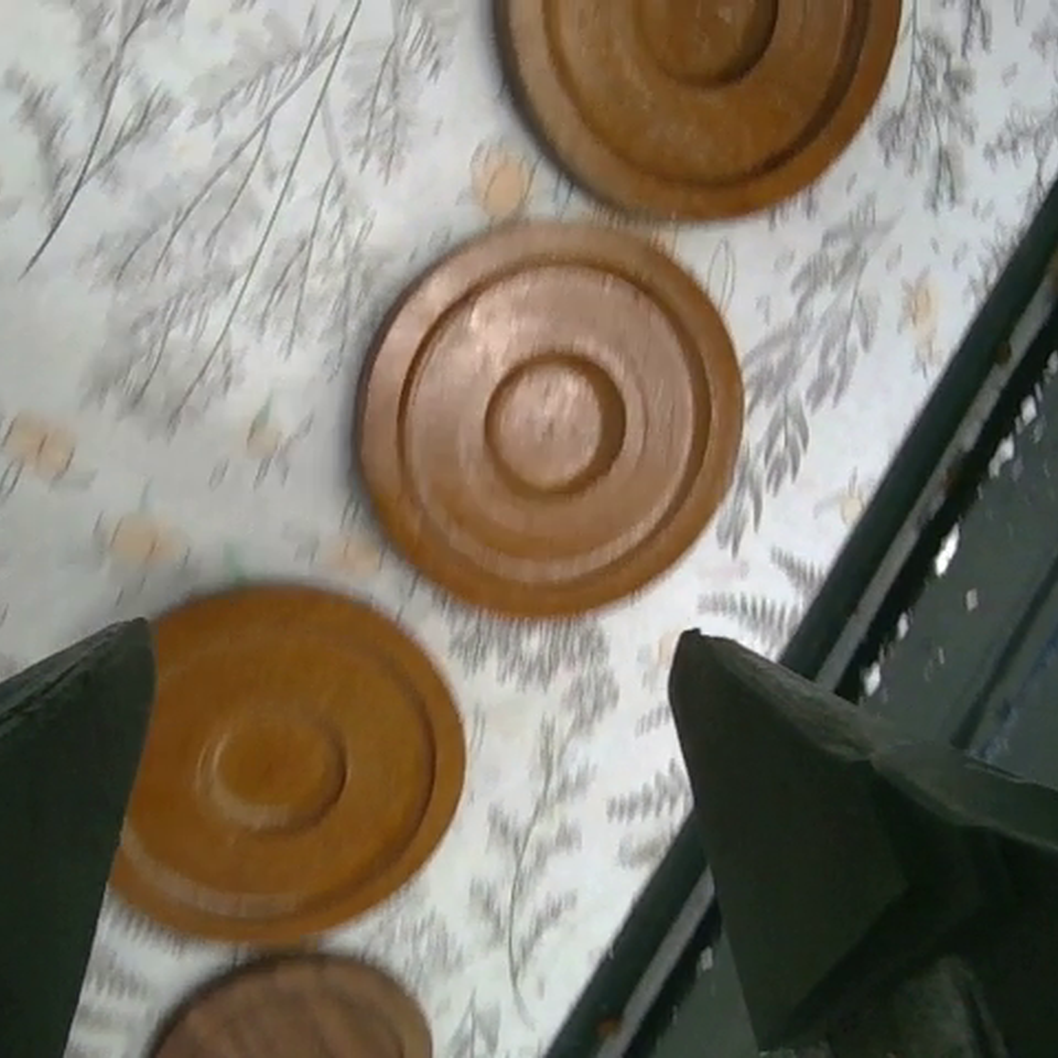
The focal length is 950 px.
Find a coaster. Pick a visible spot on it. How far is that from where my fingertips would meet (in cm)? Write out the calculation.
Where the fingertips would meet: pixel (414, 658), depth: about 14.9 cm
Coaster: pixel (549, 397), depth: about 25.7 cm
Ahead = object depth - fingertip depth = 25.7 - 14.9 = 10.8 cm
Right of the fingertips: about 3.5 cm
Down from the fingertips: about -5.7 cm
Straight-line distance = sqrt(ahead^2 + right^2 + down^2) = sqrt(10.8^2 + 3.5^2 + (-5.7)^2) = 12.7 cm
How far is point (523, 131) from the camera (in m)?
0.243
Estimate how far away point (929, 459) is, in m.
0.300
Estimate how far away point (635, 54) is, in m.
0.238
